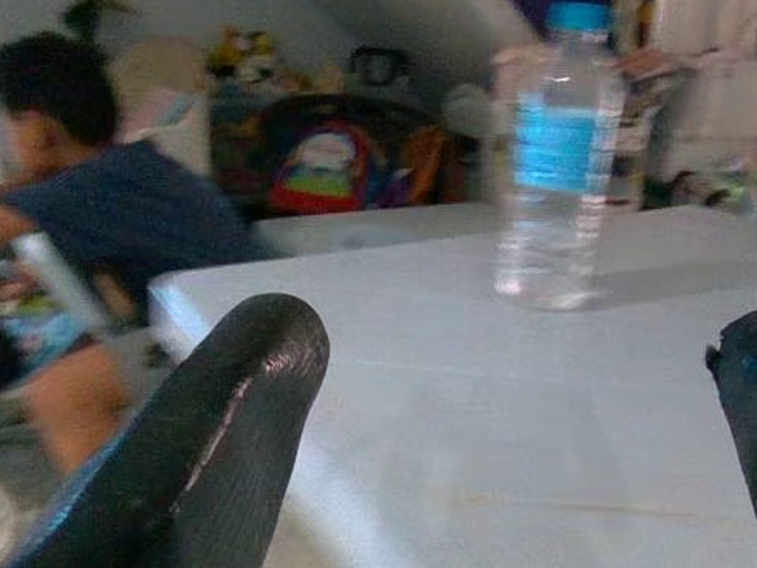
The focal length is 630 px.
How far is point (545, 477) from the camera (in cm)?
27.7
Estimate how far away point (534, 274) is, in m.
0.469
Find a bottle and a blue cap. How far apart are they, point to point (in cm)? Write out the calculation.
Bottle: pixel (568, 106), depth ~ 41.1 cm
Blue cap: pixel (565, 16), depth ~ 40.1 cm
Gap across the image ~ 5.4 cm
Depth gap = 41.1 - 40.1 = 1.0 cm
Distance = sqrt(gap across the image**2 + depth gap**2) = sqrt(5.4**2 + 1.0**2) = 5.5 cm
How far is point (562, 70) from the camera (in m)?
0.409
